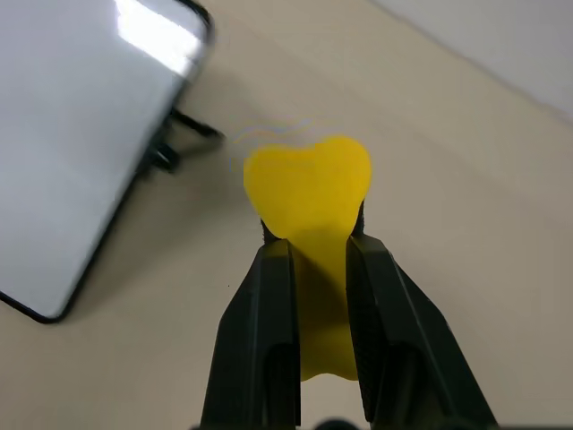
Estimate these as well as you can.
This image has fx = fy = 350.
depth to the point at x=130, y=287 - 23 centimeters
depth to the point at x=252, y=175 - 10 centimeters
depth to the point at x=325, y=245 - 9 centimeters
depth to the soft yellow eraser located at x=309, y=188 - 9 centimeters
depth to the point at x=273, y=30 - 26 centimeters
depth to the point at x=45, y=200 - 20 centimeters
